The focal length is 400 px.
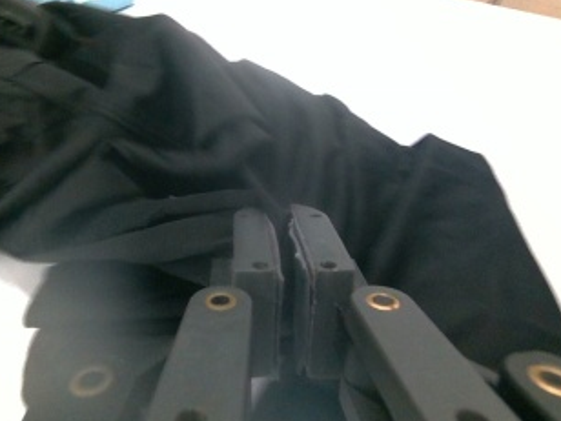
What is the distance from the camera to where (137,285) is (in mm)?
166

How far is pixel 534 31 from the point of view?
369mm

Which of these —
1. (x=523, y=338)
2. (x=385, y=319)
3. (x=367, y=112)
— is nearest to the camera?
(x=385, y=319)

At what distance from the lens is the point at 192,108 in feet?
0.610

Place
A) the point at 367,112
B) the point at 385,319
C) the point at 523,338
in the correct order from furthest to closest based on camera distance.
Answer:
the point at 367,112 → the point at 523,338 → the point at 385,319

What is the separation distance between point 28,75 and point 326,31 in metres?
0.244

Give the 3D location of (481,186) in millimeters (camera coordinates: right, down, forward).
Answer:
(100, -12, 208)

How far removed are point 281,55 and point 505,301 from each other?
23.5 centimetres

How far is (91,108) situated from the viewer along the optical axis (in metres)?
0.177

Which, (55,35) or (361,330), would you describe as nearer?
(361,330)

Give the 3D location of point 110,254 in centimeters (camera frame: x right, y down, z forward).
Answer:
(-7.3, 1.9, 16.3)

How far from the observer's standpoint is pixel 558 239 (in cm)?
19.9

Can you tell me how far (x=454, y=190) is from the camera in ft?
0.680

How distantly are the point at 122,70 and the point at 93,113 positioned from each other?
2.7cm

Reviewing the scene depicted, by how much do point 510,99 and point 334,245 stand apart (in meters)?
0.242

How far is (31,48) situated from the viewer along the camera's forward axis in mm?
188

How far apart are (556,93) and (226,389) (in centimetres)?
30.8

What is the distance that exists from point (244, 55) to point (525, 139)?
0.204m

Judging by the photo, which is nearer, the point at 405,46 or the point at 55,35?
the point at 55,35

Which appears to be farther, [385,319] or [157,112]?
[157,112]

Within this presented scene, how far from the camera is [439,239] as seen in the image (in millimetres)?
192

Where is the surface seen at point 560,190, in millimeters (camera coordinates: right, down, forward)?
(144, -10, 219)

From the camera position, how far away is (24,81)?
176 millimetres
